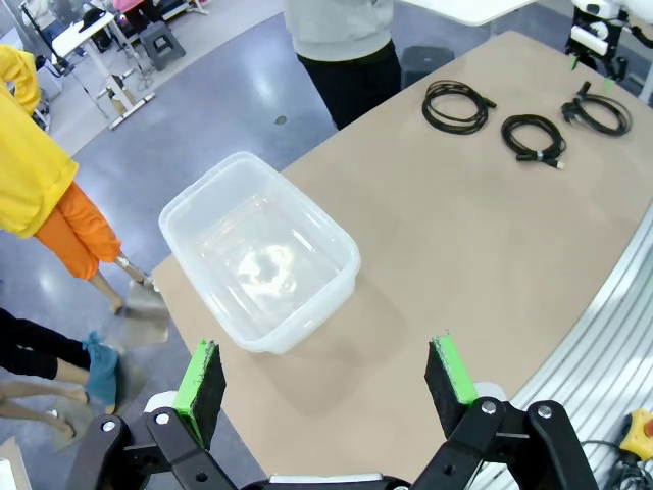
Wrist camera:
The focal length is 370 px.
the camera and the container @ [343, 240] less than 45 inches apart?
yes

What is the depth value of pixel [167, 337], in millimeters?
1670 millimeters

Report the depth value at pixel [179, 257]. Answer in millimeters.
549 millimeters

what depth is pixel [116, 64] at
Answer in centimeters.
368 centimeters

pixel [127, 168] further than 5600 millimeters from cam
no

